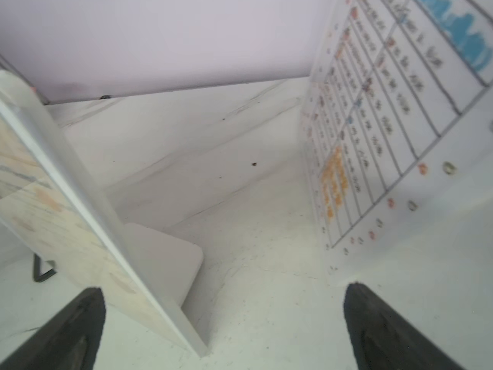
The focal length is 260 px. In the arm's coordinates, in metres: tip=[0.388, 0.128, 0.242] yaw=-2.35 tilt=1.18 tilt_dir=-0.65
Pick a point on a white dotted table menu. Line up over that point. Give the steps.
White dotted table menu: pixel (416, 87)
Spot straight below the gripper: (288, 355)
Offset right in the picture: about 0.112 m
Offset up in the picture: about 0.103 m
Picture right, in the arm's axes = (cos(yaw), sin(yaw)) = (cos(-2.35), sin(-2.35)) = (-0.703, -0.711)
Picture up, in the arm's axes = (-sin(yaw), cos(yaw)) = (0.711, -0.703)
Move = offset right * picture right + offset up * picture up = 0.112 * (-0.703, -0.711) + 0.103 * (0.711, -0.703) = (-0.006, -0.152) m
Goal = tip + move = (0.388, 0.128) + (-0.006, -0.152) = (0.382, -0.024) m
Distance to move = sqrt((-0.006)^2 + (-0.152)^2) = 0.152 m
Lined up to begin with (within 0.02 m)? 0.152 >= 0.02, so no
